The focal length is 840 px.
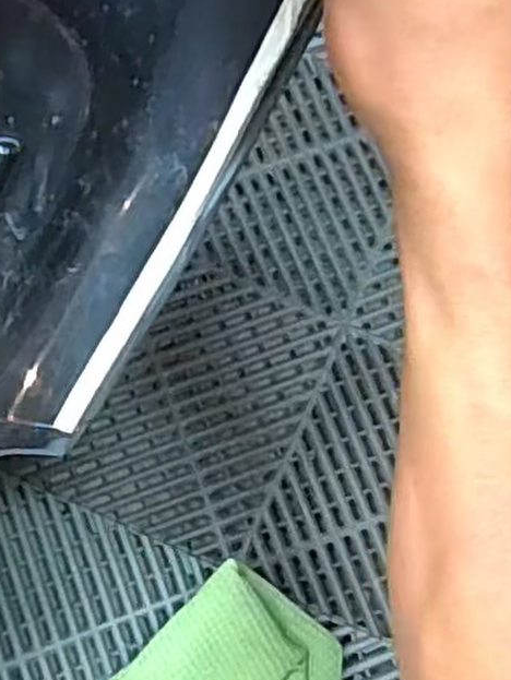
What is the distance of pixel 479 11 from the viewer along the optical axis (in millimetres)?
248

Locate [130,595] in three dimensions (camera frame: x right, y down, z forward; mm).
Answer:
(-86, 175, 565)

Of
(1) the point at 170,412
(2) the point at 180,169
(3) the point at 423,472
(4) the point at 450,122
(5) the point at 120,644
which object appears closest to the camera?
(4) the point at 450,122

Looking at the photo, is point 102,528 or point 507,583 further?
point 102,528

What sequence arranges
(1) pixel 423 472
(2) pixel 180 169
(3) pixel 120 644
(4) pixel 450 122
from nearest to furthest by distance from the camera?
(4) pixel 450 122 → (1) pixel 423 472 → (2) pixel 180 169 → (3) pixel 120 644

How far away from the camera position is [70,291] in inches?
16.66

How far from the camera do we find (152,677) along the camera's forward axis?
0.527 metres

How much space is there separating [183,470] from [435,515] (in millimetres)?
334

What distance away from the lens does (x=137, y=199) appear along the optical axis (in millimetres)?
405

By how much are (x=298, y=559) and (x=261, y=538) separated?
0.097 ft

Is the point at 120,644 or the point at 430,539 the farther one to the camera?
the point at 120,644

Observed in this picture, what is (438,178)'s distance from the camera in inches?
10.49

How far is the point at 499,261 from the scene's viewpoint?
0.268m

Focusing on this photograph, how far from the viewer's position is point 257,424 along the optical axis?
0.612 metres

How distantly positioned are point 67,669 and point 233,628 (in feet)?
0.392

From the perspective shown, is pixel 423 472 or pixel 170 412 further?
pixel 170 412

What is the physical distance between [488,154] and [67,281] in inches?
9.05

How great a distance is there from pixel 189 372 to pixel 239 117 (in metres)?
0.278

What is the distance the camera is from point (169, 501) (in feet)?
1.935

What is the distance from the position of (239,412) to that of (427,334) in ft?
1.127

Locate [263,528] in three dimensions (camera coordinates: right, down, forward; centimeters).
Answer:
(0.6, 13.2, 58.1)

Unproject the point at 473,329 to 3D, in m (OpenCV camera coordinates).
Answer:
(0.070, -0.003, 0.273)

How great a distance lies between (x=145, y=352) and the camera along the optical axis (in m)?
0.624
